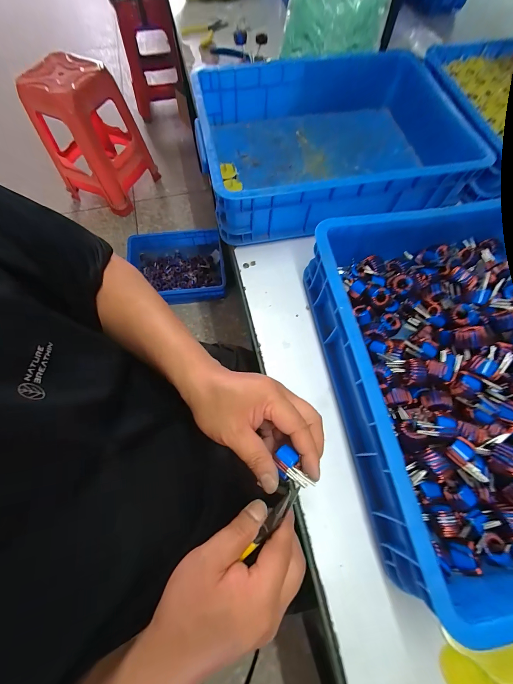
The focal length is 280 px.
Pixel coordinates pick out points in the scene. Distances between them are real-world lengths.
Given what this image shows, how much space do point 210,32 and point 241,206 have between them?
755mm

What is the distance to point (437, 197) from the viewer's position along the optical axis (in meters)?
0.456

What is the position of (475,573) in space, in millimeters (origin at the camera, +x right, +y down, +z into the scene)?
(213, 226, 270)

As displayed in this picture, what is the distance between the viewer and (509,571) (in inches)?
10.46

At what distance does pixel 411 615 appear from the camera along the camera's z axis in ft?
0.929

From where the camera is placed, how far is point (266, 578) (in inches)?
8.13

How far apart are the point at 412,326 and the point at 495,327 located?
0.300 feet

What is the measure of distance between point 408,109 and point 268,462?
2.386ft

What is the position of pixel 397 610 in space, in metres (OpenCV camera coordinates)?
(0.145, 0.277, 0.287)

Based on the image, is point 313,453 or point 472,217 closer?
point 313,453

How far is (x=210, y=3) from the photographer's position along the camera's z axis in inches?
33.27

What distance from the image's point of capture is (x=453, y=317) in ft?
1.154

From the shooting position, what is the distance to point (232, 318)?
127.4 cm

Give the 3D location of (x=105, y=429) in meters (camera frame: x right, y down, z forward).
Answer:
(-0.121, 0.070, 0.222)

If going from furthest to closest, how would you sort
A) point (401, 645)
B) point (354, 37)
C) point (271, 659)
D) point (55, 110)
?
point (55, 110) → point (271, 659) → point (354, 37) → point (401, 645)

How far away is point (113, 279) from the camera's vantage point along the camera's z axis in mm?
327

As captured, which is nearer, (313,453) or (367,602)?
(313,453)

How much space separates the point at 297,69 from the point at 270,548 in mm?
744

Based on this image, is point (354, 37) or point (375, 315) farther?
point (354, 37)

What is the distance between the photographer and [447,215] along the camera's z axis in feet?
1.260

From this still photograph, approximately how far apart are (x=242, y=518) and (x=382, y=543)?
0.163m

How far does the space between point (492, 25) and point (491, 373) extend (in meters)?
1.652

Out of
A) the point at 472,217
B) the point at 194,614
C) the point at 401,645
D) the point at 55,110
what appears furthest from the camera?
the point at 55,110
